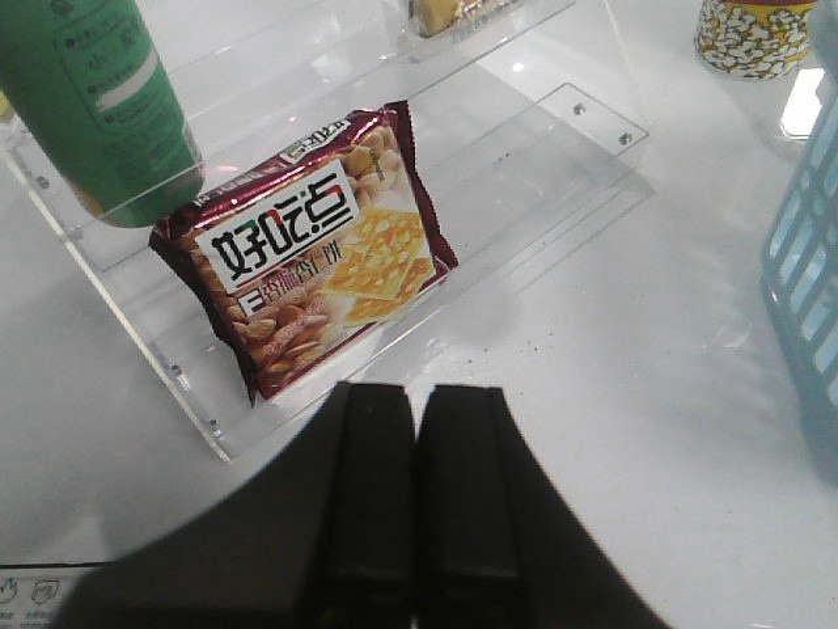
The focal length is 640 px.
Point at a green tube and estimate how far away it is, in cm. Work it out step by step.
Position in the image: (98, 106)
Endpoints: (30, 132), (166, 74)
Apparent span = √((166 − 30)² + (132 − 74)²) = 148 px
Physical span ≈ 6.3 cm
Distance from the camera = focal length × physical span ÷ apparent span = 640 × 6.3 ÷ 148 = 27.2 cm
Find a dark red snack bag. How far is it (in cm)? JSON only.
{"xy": [313, 254], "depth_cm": 33.3}
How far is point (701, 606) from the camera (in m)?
0.308
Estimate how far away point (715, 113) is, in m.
0.504
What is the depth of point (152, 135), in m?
0.298
